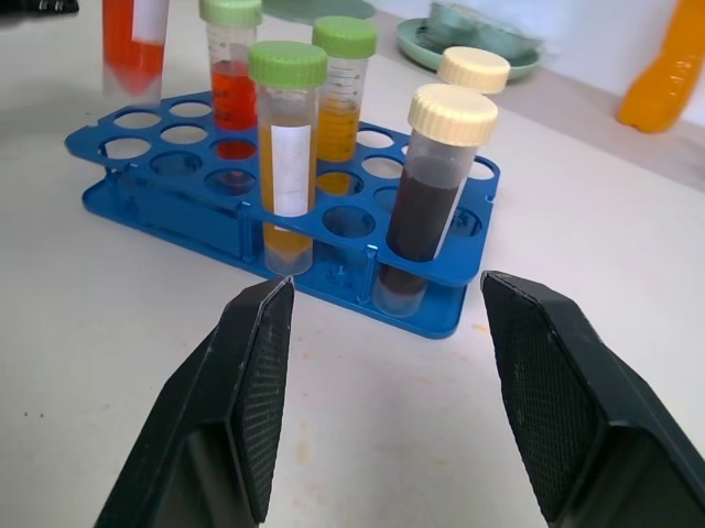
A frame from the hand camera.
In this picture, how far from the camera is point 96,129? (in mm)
about 263 millimeters
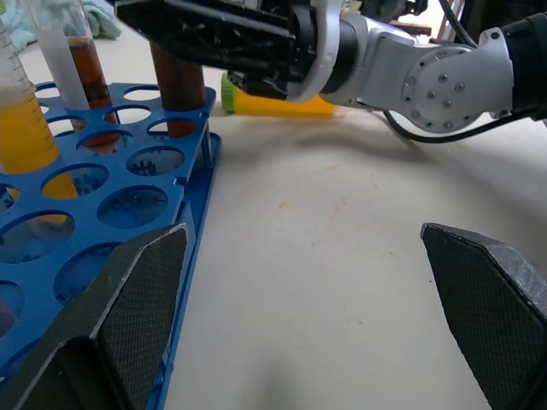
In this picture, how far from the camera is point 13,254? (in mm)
about 143 millimeters
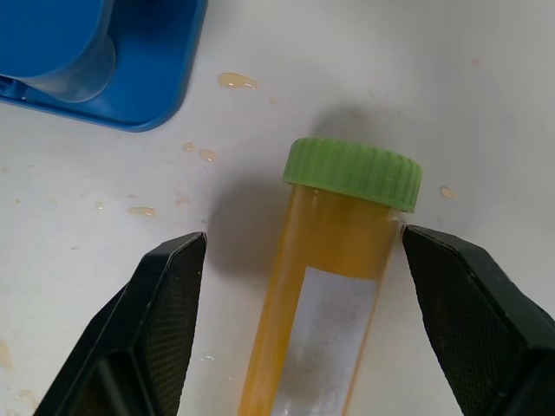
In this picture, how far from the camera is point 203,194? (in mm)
about 112 millimeters
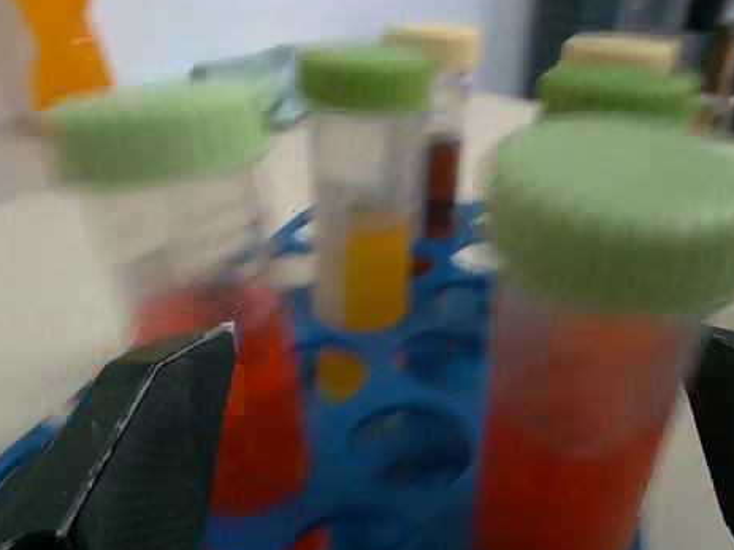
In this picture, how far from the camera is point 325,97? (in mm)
about 157 millimeters
